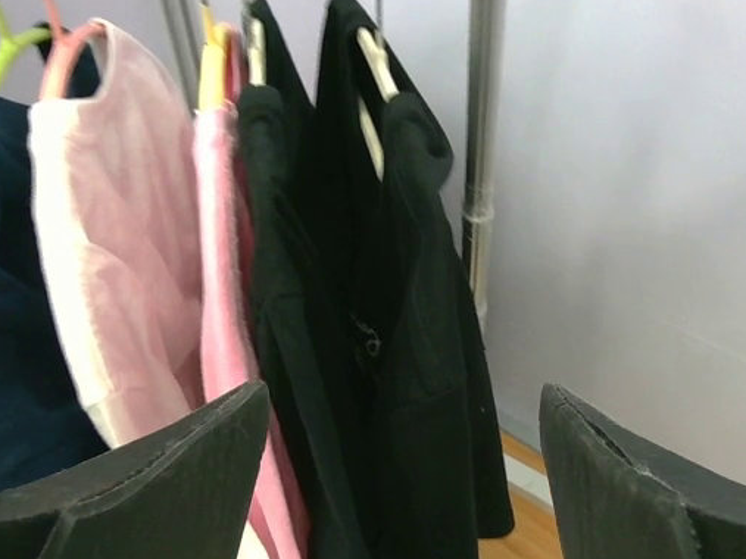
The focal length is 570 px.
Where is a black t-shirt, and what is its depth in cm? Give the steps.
Location: (412, 506)
Edges: (257, 352), (473, 315)
Span in the image = √((473 - 257)² + (352 - 315)²) = 219 px
Physical span ≈ 10.4 cm
Depth = focal length · physical span / span in the image = 570 · 10.4 / 219 = 27.1 cm
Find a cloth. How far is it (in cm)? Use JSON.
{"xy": [27, 430], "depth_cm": 26.1}
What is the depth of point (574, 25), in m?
0.442
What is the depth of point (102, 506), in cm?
7.4
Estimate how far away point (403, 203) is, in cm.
27.4
